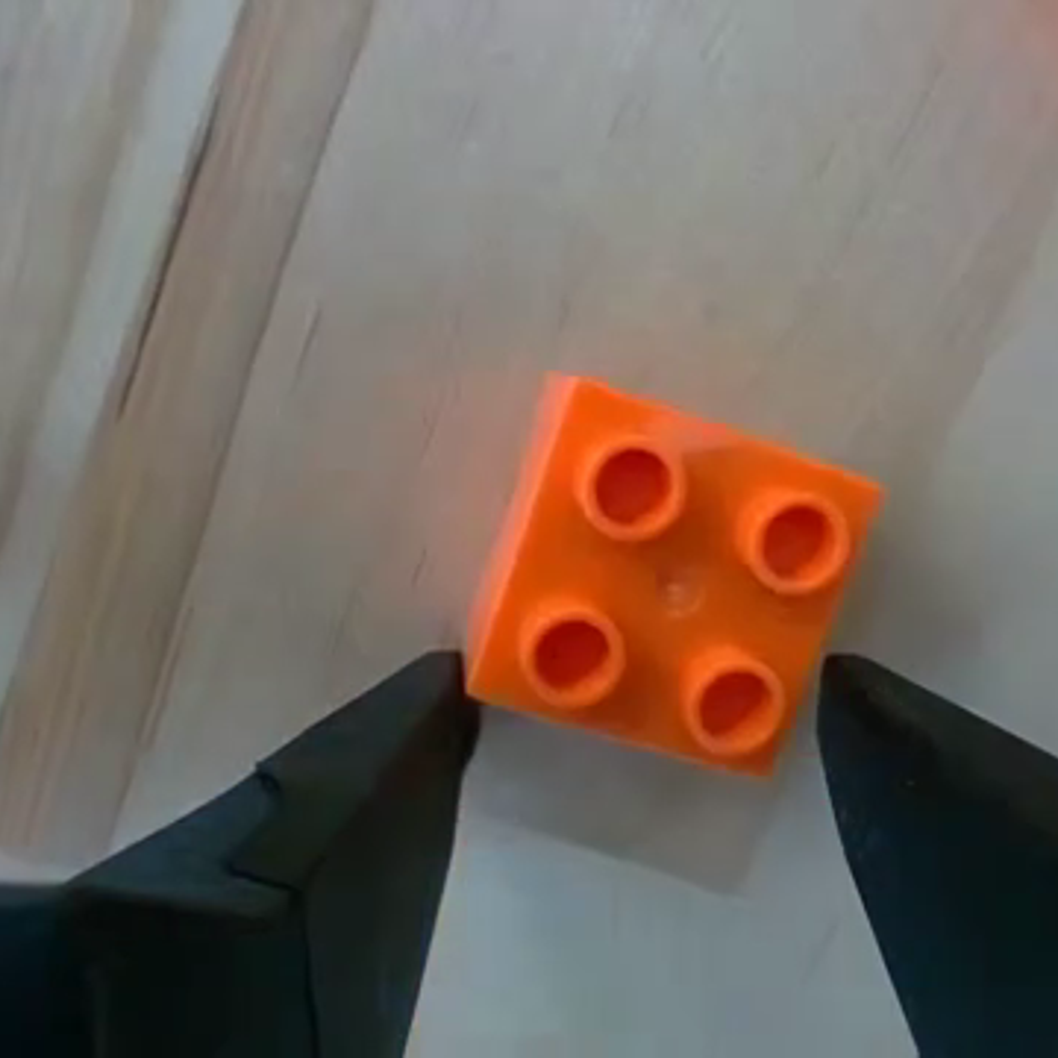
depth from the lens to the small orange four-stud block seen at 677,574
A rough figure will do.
Around 9 centimetres.
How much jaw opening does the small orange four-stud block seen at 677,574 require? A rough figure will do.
Around 3 centimetres.
